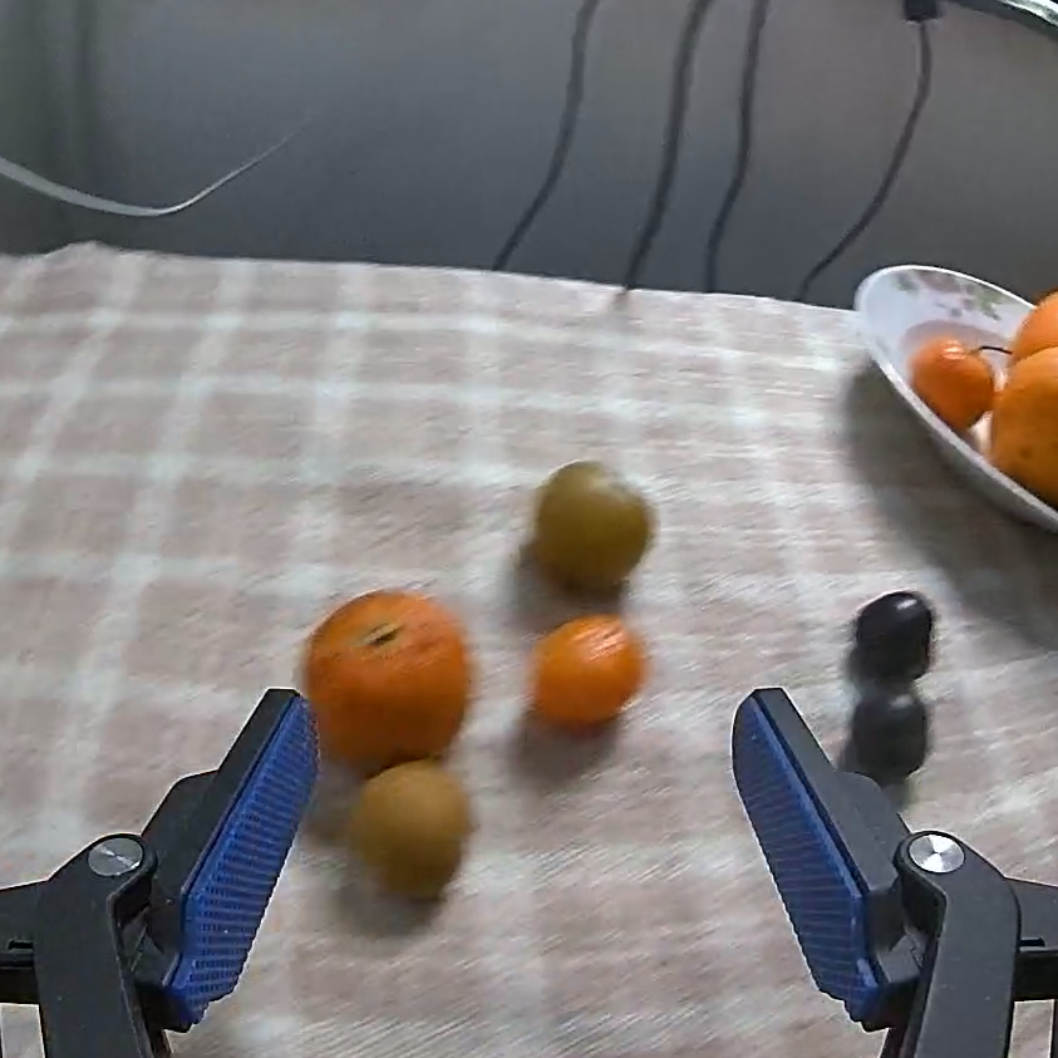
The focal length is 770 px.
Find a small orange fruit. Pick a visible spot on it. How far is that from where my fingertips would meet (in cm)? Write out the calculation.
Where the fingertips would meet: at (525, 703), depth ≈ 13.1 cm
Small orange fruit: at (593, 662), depth ≈ 17.0 cm
Ahead = object depth - fingertip depth = 17.0 - 13.1 = 3.9 cm
Right of the fingertips ≈ 1.5 cm
Down from the fingertips ≈ 0.1 cm
Total distance = sqrt(ahead^2 + right^2 + down^2) = sqrt(3.9^2 + 1.5^2 + 0.1^2) = 4.2 cm
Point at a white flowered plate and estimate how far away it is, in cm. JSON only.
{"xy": [900, 304], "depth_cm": 30.5}
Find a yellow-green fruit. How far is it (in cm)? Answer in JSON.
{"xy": [412, 815], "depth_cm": 13.8}
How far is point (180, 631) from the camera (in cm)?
17.8
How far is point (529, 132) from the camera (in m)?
0.404
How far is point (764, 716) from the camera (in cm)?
10.5
